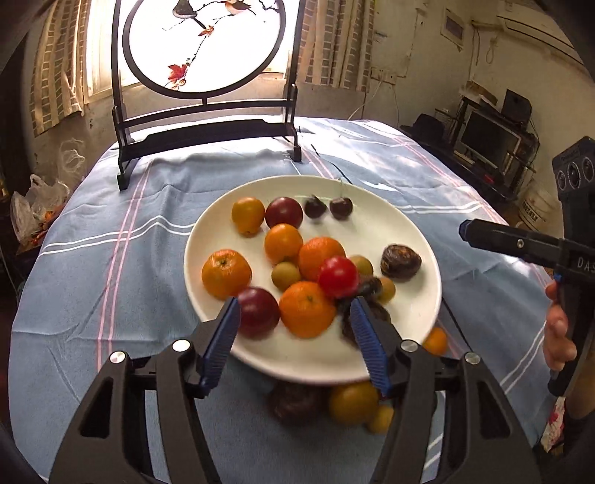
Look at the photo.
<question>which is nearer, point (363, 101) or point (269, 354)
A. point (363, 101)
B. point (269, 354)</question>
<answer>B</answer>
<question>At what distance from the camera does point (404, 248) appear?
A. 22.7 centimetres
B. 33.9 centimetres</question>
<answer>A</answer>
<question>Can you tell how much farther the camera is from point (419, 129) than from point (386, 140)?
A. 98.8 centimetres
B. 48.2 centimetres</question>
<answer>B</answer>
